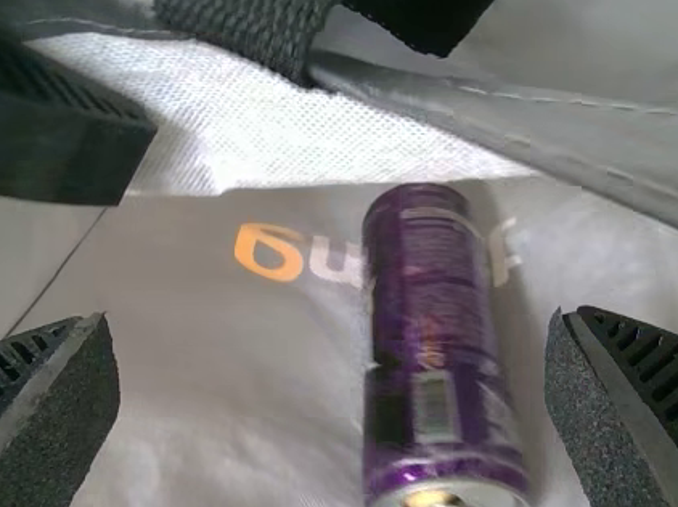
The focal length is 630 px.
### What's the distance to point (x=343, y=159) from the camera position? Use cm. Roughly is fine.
approximately 15 centimeters

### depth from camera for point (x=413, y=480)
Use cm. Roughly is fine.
approximately 19 centimeters

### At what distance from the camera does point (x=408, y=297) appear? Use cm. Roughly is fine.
approximately 25 centimeters

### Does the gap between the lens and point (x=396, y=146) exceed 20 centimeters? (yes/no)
no

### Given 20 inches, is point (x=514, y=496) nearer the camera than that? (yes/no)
yes

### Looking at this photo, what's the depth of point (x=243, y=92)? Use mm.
approximately 145 millimeters

